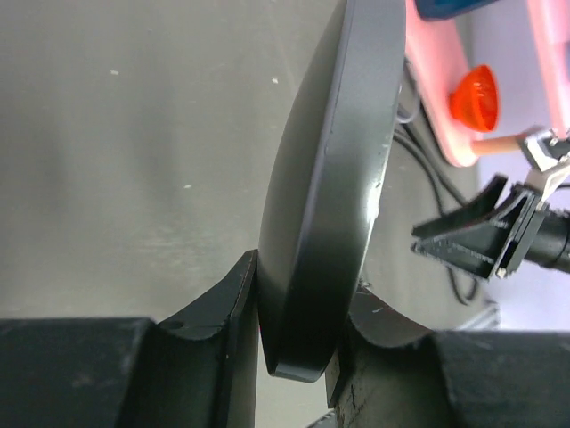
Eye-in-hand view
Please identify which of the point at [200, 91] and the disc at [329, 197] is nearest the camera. The disc at [329, 197]
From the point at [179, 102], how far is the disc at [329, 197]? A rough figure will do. 274 millimetres
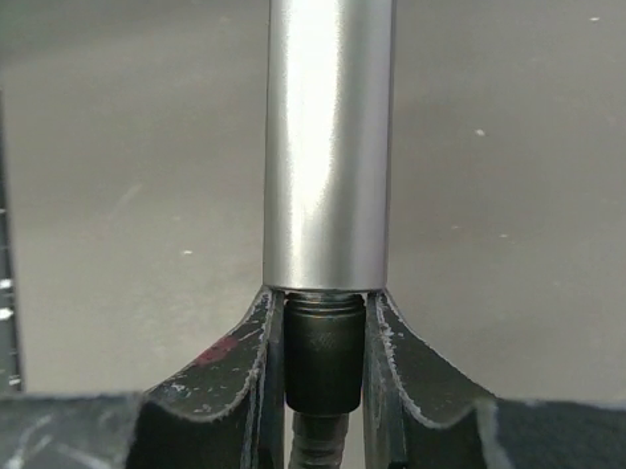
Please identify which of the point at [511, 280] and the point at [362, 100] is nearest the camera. The point at [362, 100]
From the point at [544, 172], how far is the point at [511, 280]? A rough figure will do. 67 millimetres
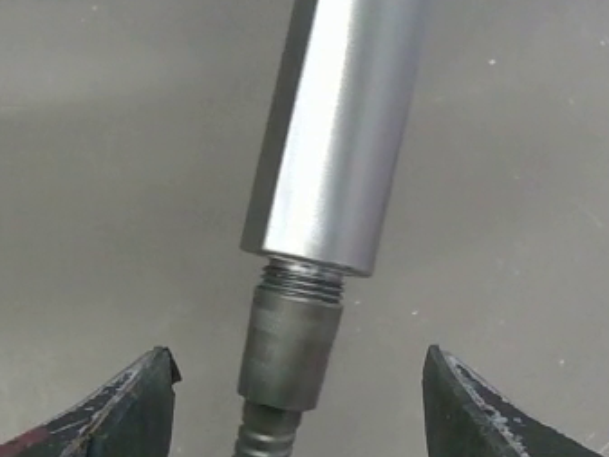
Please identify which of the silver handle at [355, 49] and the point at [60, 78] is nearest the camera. The silver handle at [355, 49]
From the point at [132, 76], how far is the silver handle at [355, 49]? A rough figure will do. 178 millimetres
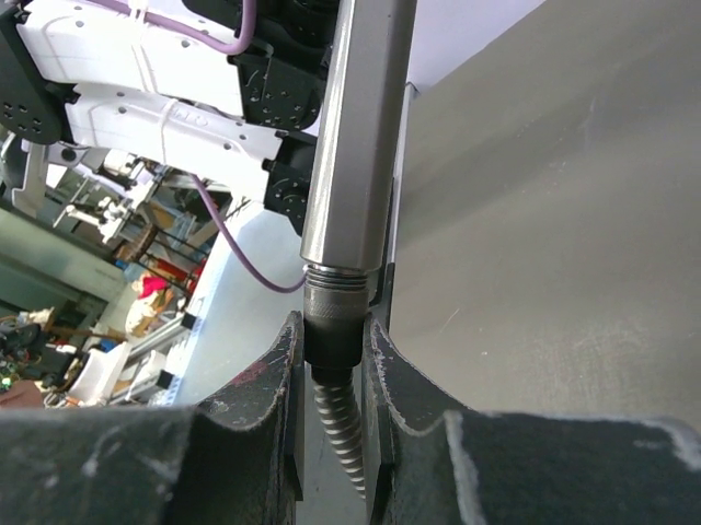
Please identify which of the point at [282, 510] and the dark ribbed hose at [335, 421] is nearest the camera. The point at [282, 510]
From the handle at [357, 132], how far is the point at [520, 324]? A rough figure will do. 232 millimetres
